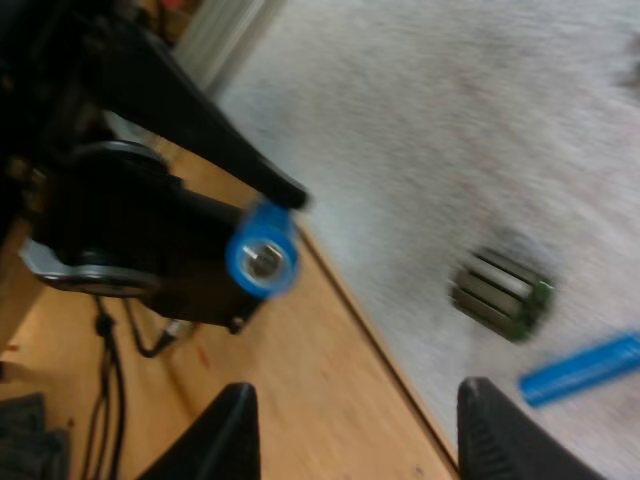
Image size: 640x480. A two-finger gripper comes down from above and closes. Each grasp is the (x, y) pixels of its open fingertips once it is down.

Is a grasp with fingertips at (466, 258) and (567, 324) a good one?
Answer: Yes

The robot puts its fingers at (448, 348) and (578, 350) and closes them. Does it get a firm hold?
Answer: No

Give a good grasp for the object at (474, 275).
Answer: [[476, 353], [545, 237]]

